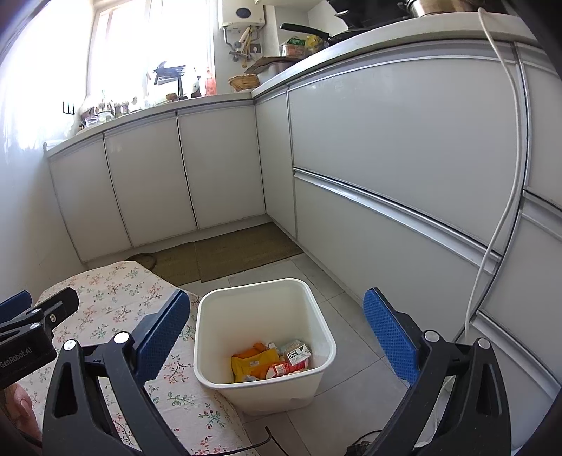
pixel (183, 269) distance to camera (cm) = 95.7
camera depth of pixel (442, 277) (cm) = 31.4
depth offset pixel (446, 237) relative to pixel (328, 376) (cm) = -17.2
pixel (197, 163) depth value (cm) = 100.4
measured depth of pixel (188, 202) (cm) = 106.4
